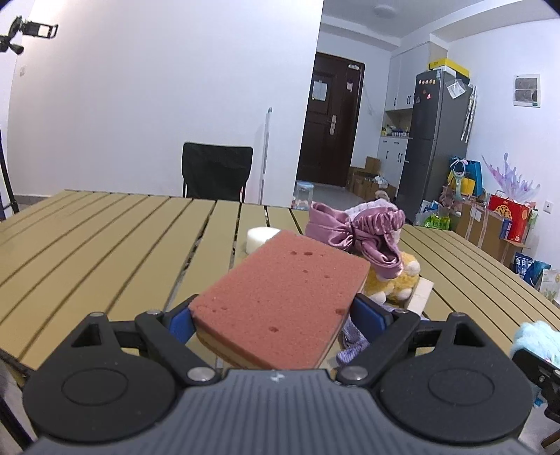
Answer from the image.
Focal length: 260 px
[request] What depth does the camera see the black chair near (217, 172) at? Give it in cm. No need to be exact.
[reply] 125 cm
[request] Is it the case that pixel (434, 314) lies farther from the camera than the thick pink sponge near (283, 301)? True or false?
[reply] true
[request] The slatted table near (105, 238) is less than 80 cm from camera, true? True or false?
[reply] true
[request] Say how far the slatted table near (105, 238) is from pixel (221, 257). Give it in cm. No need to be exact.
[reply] 19 cm
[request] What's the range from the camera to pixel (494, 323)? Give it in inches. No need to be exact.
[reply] 10 in
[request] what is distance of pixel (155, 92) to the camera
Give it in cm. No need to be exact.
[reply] 147 cm
